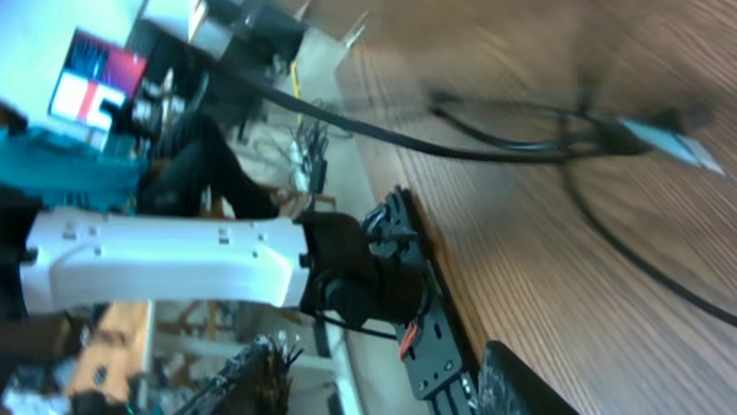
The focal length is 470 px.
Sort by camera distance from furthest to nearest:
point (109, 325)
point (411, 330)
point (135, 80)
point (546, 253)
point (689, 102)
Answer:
point (135, 80) > point (109, 325) > point (411, 330) > point (546, 253) > point (689, 102)

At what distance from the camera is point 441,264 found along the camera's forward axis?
514 millimetres

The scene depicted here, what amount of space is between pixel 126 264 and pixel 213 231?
6.6 cm

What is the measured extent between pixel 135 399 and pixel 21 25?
289.9 centimetres

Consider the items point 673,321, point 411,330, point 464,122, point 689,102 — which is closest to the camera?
point 673,321

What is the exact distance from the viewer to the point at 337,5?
835 millimetres

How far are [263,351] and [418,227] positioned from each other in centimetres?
47.2

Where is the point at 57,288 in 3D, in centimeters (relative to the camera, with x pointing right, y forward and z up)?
(-21.8, 33.9, -5.6)

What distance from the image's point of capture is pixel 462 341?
454 millimetres

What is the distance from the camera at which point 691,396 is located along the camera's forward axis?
0.294 metres

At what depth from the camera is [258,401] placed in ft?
0.249

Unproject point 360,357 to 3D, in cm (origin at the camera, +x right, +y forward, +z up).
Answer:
(-3.1, 207.3, -65.3)

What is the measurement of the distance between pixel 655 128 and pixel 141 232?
0.409 m

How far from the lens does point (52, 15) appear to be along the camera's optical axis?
315.5cm

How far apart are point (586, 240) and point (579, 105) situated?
0.430 ft

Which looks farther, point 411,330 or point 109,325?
point 109,325

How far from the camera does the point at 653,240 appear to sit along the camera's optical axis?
0.341 m

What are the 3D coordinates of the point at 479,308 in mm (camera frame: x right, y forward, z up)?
(108, 456, -98)

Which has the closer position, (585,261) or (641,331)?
(641,331)

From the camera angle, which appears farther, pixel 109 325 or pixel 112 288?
pixel 109 325

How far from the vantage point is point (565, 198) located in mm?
413

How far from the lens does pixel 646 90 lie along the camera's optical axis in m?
0.378

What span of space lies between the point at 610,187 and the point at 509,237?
0.344 feet
